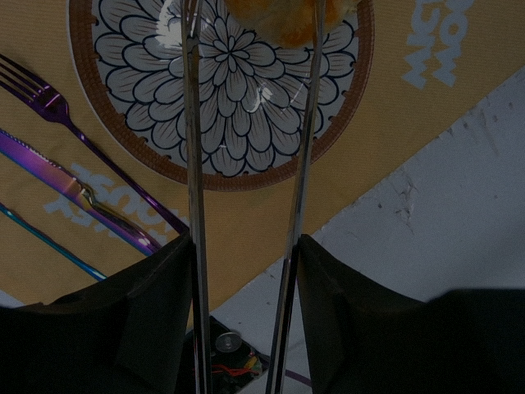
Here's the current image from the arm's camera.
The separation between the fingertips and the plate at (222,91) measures 14.8cm.
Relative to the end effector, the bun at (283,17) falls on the right.
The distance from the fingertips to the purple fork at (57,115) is 19.7cm.
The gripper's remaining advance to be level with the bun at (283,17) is 14.1cm.
